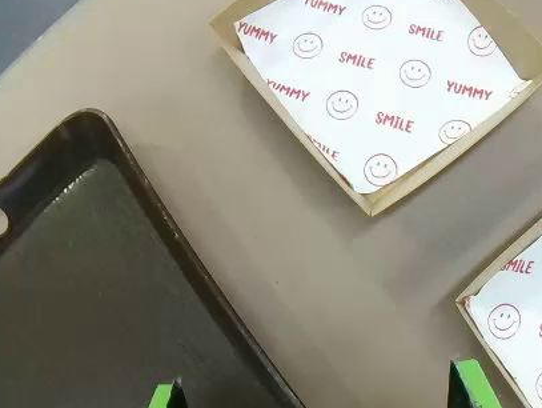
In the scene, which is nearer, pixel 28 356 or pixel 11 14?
pixel 28 356

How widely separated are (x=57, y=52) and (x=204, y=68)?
12.3 centimetres

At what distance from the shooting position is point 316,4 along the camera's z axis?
273 millimetres

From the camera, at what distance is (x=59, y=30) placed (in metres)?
0.323

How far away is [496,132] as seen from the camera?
0.240m

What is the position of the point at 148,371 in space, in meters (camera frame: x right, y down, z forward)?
(-0.069, 0.090, 0.248)

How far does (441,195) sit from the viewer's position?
24.0 centimetres

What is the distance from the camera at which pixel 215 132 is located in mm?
274

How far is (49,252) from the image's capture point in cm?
27.9

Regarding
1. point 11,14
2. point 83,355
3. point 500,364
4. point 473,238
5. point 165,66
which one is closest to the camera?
point 500,364

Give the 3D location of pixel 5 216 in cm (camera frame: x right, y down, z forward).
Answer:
(-18.0, 0.7, 29.3)

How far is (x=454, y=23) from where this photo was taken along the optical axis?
0.829 ft

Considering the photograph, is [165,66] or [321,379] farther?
[165,66]

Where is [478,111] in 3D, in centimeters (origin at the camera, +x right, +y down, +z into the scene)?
(11.2, -5.1, 24.2)

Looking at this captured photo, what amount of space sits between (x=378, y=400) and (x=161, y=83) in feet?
0.727

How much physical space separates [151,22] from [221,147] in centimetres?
10.9

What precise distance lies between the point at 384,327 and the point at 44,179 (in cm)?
22.1

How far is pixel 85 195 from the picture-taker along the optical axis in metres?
0.281

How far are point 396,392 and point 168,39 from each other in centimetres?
24.9

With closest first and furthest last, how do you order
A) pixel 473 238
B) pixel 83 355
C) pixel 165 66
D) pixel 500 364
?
pixel 500 364, pixel 473 238, pixel 83 355, pixel 165 66

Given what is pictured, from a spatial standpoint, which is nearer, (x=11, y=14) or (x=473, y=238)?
(x=473, y=238)

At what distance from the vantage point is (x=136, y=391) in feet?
0.813

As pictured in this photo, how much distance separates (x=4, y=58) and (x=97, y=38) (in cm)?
128.2
